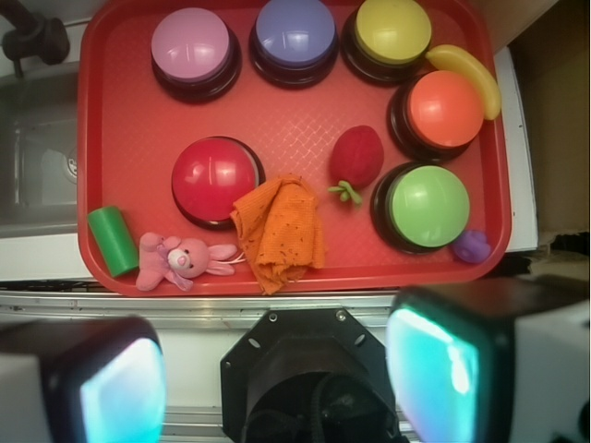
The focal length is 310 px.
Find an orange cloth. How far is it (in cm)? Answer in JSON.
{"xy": [281, 231], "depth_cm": 24.4}
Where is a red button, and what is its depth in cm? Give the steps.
Pixel: (214, 178)
Opposite edges: (185, 216), (241, 142)
Apparent span = √((241 − 185)² + (216 − 142)²) = 93 px
Real span ≈ 8.0 cm
Depth = focal length × real span ÷ apparent span = 310 × 8.0 ÷ 93 = 26.7 cm
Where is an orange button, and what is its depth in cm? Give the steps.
Pixel: (447, 110)
Opposite edges: (422, 78), (469, 141)
Apparent span = √((469 − 422)² + (141 − 78)²) = 79 px
Real span ≈ 6.9 cm
Depth = focal length × real span ÷ apparent span = 310 × 6.9 ÷ 79 = 27.1 cm
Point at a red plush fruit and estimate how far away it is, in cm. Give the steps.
Pixel: (356, 157)
Opposite edges: (343, 201), (368, 125)
Apparent span = √((368 − 343)² + (201 − 125)²) = 80 px
Real span ≈ 6.6 cm
Depth = focal length × real span ÷ apparent span = 310 × 6.6 ÷ 80 = 25.6 cm
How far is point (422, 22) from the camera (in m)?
0.255
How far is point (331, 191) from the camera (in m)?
0.259
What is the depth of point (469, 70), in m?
0.262
